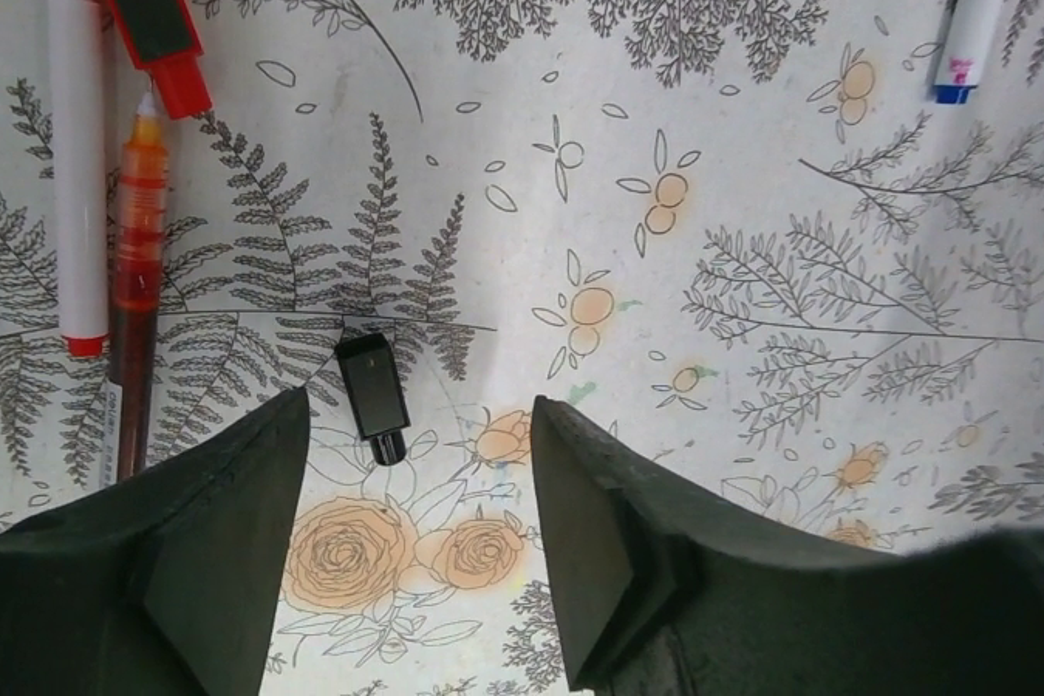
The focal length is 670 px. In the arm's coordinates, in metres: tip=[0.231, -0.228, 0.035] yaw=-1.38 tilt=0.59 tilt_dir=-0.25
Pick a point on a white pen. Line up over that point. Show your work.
White pen: pixel (71, 3)
Going straight down, the gripper lands at: (394, 383)
Offset right in the image ≈ -0.060 m
Offset up in the image ≈ 0.084 m
Image right, in the arm's axes = (cos(yaw), sin(yaw)) = (cos(-1.38), sin(-1.38)) = (0.190, -0.982)
Image up, in the arm's axes = (-sin(yaw), cos(yaw)) = (0.982, 0.190)
Move = offset right × image right + offset up × image up = -0.060 × (0.190, -0.982) + 0.084 × (0.982, 0.190) = (0.071, 0.075) m
Target = tip + move = (0.231, -0.228) + (0.071, 0.075) = (0.302, -0.153) m
Length of the move = √(0.071² + 0.075²) = 0.103 m
Lined up already (within 0.02 m)? 0.103 ≥ 0.02, so no
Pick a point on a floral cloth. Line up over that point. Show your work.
Floral cloth: pixel (600, 169)
Going straight down, the gripper lands at: (394, 383)
Offset right in the image ≈ 0.056 m
Offset up in the image ≈ 0.050 m
Image right, in the arm's axes = (cos(yaw), sin(yaw)) = (cos(-1.38), sin(-1.38)) = (0.190, -0.982)
Image up, in the arm's axes = (-sin(yaw), cos(yaw)) = (0.982, 0.190)
Move = offset right × image right + offset up × image up = 0.056 × (0.190, -0.982) + 0.050 × (0.982, 0.190) = (0.060, -0.045) m
Target = tip + move = (0.231, -0.228) + (0.060, -0.045) = (0.291, -0.273) m
Length of the move = √(0.060² + (-0.045)²) = 0.075 m
Lined up already (within 0.02 m)? 0.075 ≥ 0.02, so no
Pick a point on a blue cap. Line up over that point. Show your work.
Blue cap: pixel (951, 93)
Going straight down, the gripper lands at: (394, 383)
Offset right in the image ≈ 0.157 m
Offset up in the image ≈ 0.069 m
Image right, in the arm's axes = (cos(yaw), sin(yaw)) = (cos(-1.38), sin(-1.38)) = (0.190, -0.982)
Image up, in the arm's axes = (-sin(yaw), cos(yaw)) = (0.982, 0.190)
Move = offset right × image right + offset up × image up = 0.157 × (0.190, -0.982) + 0.069 × (0.982, 0.190) = (0.098, -0.141) m
Target = tip + move = (0.231, -0.228) + (0.098, -0.141) = (0.329, -0.369) m
Length of the move = √(0.098² + (-0.141)²) = 0.172 m
Lined up already (within 0.02 m)? 0.172 ≥ 0.02, so no
